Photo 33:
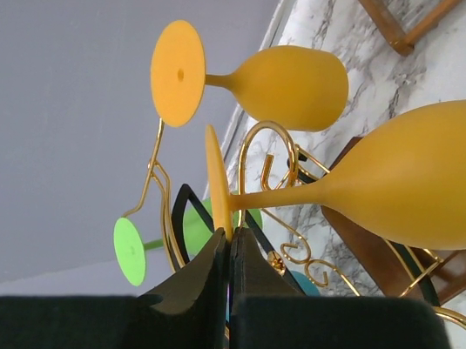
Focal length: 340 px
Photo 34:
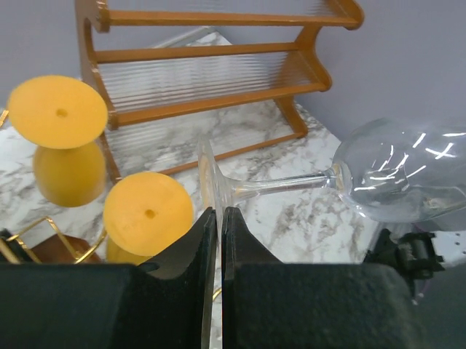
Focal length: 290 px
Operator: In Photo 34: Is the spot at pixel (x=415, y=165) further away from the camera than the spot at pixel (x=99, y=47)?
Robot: nope
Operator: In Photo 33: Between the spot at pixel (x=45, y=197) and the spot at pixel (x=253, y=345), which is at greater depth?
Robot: Between the spot at pixel (x=253, y=345) and the spot at pixel (x=45, y=197), the one that lies farther from the camera is the spot at pixel (x=45, y=197).
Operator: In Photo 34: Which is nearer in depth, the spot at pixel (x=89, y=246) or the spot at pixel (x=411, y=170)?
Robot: Between the spot at pixel (x=89, y=246) and the spot at pixel (x=411, y=170), the lens is nearest to the spot at pixel (x=411, y=170).
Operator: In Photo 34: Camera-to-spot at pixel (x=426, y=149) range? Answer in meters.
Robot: Looking through the camera, the spot at pixel (x=426, y=149) is about 0.16 m away.
